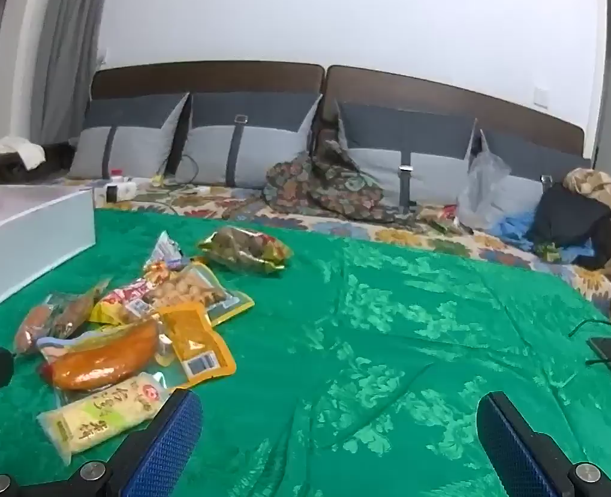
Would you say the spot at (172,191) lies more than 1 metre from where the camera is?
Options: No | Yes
Yes
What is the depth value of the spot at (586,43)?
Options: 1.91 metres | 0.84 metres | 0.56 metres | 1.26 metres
1.26 metres
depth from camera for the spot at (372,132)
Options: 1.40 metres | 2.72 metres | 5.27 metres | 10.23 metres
1.40 metres
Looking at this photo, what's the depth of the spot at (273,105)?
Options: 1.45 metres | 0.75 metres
1.45 metres
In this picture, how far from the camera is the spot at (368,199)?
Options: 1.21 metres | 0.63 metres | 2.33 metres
1.21 metres
